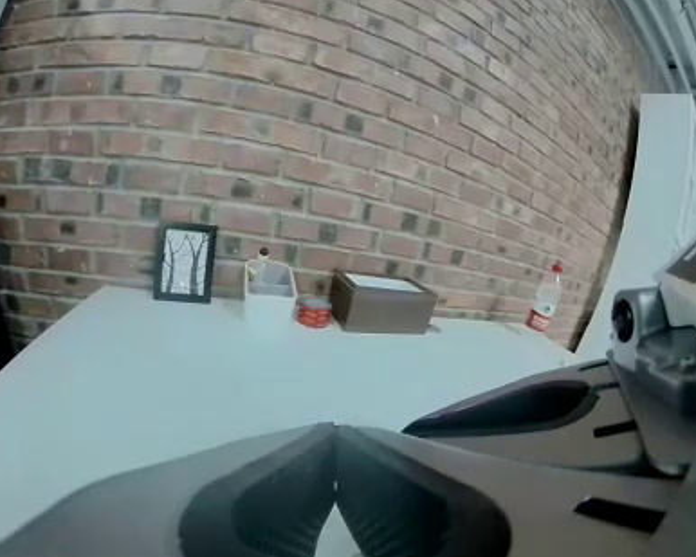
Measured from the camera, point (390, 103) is 53.3 cm away.
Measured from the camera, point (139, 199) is 42.6 cm away.
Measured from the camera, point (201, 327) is 40.5 cm away.
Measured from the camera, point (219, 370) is 32.0 cm away.
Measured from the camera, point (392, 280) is 63.6 cm away.
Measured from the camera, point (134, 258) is 45.2 cm away.
